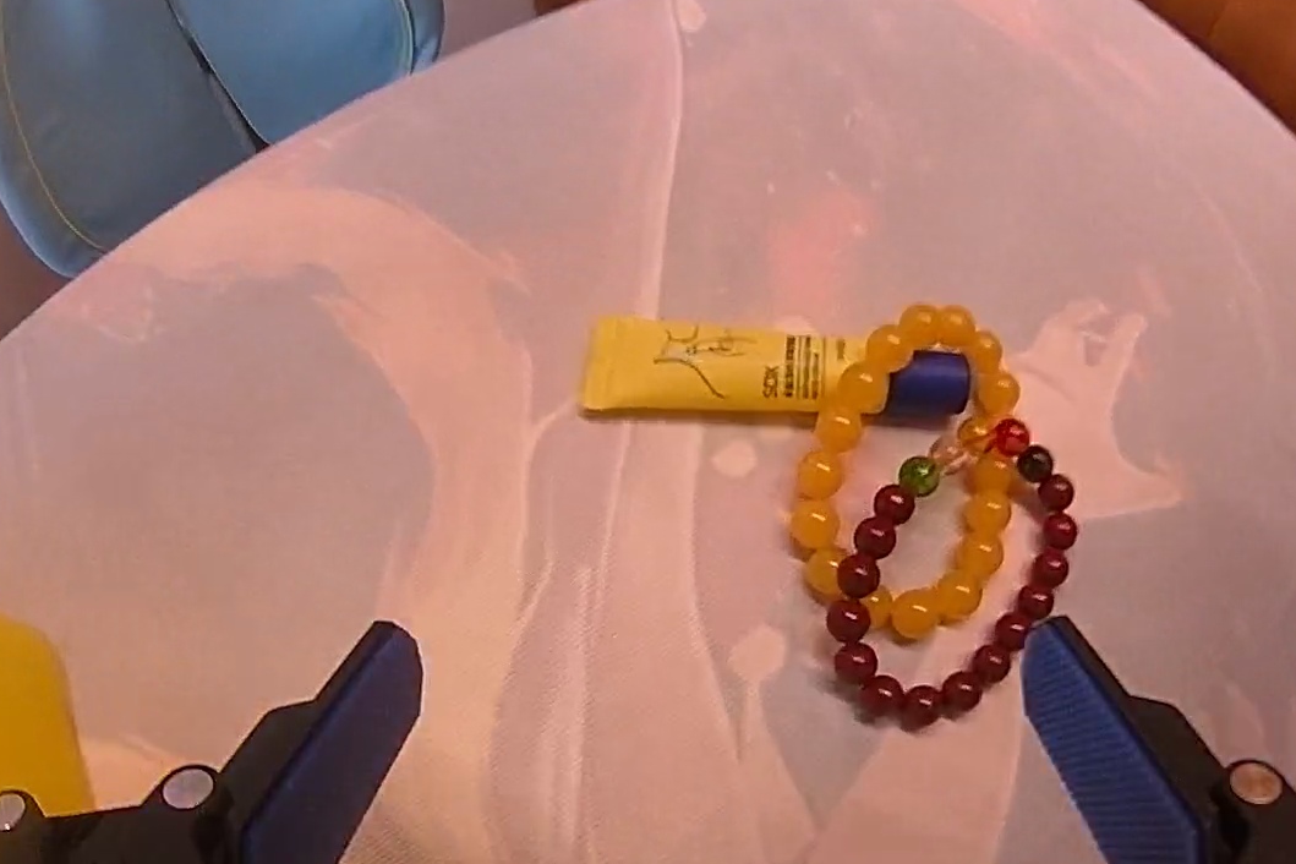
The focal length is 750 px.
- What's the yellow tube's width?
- Around 2 cm across.
